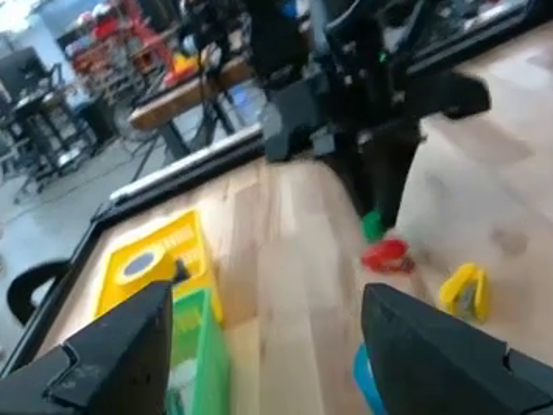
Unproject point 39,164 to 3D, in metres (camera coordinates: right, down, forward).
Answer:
(-2.309, -0.418, 4.736)

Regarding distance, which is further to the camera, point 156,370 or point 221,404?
point 221,404

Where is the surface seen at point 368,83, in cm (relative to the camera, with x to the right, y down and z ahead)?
(7.0, -9.5, 39.9)

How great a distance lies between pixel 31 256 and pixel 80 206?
62.3cm

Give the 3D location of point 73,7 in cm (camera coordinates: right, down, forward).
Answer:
(-184.3, -182.0, 448.3)

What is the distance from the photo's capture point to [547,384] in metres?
0.07

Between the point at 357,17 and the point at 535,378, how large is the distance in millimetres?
337

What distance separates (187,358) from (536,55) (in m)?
0.56

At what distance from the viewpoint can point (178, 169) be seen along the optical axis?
85.1cm

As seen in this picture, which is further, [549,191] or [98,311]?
[98,311]

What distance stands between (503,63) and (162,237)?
1.601 feet

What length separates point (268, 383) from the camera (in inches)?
13.95

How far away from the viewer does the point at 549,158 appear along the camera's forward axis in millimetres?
445

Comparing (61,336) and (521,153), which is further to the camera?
(61,336)

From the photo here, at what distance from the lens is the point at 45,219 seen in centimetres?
402.3

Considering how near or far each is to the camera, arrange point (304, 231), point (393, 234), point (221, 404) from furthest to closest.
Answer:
point (304, 231) > point (393, 234) > point (221, 404)

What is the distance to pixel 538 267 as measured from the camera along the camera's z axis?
344 millimetres

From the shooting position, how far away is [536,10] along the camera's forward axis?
2.414 ft

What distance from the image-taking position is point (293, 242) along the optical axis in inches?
20.17

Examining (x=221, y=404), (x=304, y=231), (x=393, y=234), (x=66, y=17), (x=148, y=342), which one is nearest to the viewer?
(x=148, y=342)

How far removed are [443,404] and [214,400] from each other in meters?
0.27

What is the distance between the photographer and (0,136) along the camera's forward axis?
15.026 ft

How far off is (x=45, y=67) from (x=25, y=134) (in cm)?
66.1
